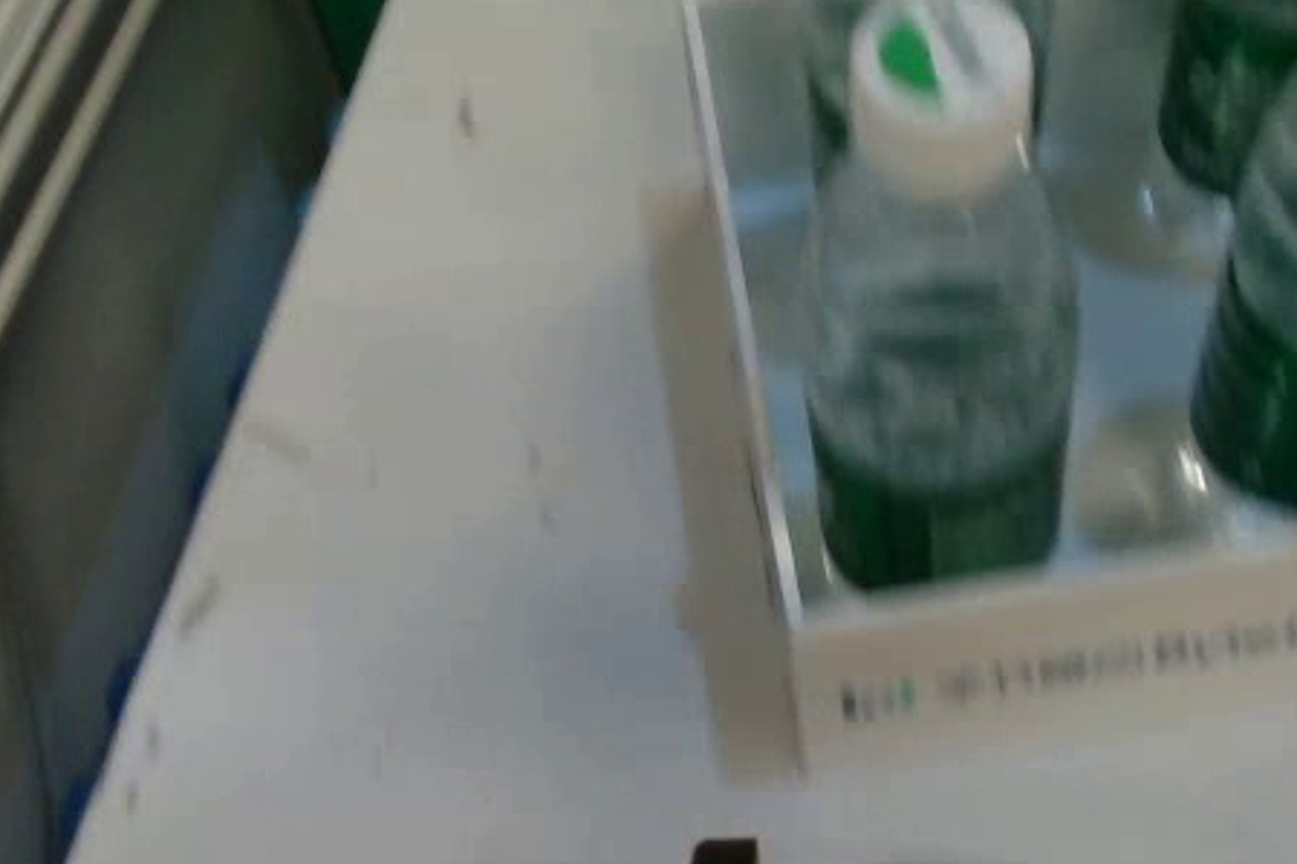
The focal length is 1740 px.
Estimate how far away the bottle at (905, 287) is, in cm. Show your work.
Physical size ≈ 5.3 cm
Opposite edges: (810, 287), (1073, 287)
Size in pixels = 1073 − 810 = 263 px
Distance = focal length × physical size ÷ size in pixels = 1740 × 5.3 ÷ 263 = 35.1 cm
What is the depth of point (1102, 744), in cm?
44.8
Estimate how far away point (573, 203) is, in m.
0.555
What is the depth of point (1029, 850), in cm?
43.4
